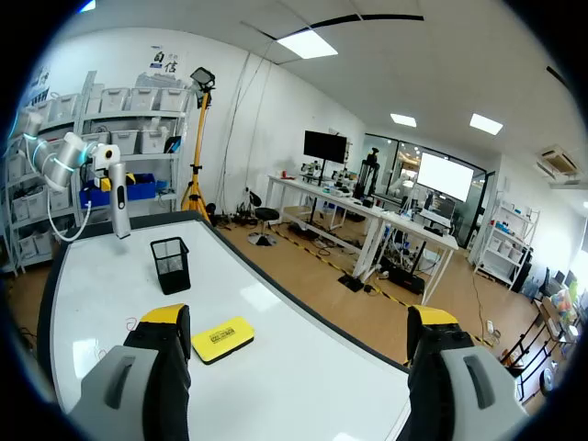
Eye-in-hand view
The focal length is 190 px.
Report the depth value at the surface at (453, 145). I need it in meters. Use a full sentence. The estimated depth of the surface at (453, 145) from the camera is 3.77 m.
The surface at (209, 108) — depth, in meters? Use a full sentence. The surface at (209, 108) has a depth from the camera of 1.99 m.
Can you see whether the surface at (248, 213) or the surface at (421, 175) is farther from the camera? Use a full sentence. Of the surface at (248, 213) and the surface at (421, 175), the camera is farther from the surface at (248, 213).
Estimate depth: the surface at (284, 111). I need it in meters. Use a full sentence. Measured from the camera, the surface at (284, 111) is 2.92 m away.
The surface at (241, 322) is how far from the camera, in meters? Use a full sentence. The scene depth at the surface at (241, 322) is 0.30 m.
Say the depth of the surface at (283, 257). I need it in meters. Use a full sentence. Looking through the camera, the surface at (283, 257) is about 2.12 m away.
